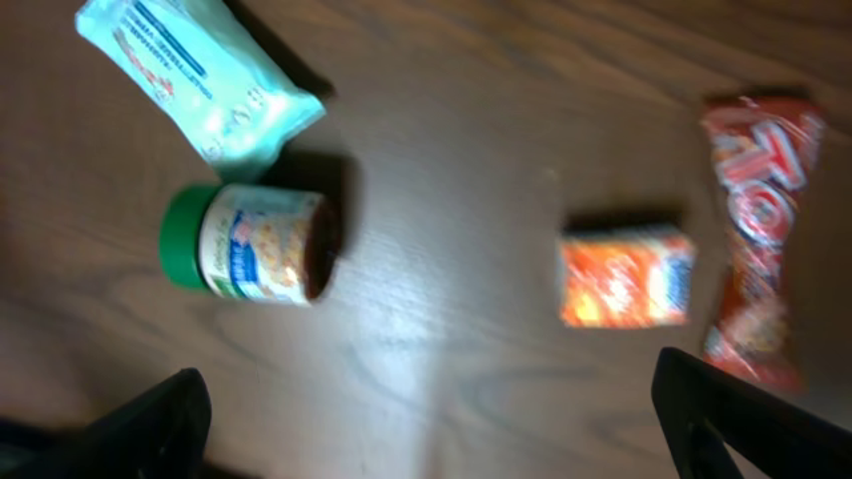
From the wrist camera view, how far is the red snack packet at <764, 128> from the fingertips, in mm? 238
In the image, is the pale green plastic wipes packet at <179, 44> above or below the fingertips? above
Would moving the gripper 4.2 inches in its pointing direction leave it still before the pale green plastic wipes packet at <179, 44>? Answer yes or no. yes
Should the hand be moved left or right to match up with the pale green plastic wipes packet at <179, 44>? left
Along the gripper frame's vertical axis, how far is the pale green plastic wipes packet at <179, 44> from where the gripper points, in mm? up by 70
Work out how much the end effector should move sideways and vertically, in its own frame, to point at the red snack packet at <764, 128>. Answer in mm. right by 177, up by 31
